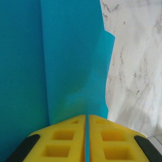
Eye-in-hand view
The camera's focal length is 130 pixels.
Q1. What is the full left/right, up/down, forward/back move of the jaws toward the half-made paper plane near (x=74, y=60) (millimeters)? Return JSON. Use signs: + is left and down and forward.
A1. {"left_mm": 8, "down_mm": -43, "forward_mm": 8}

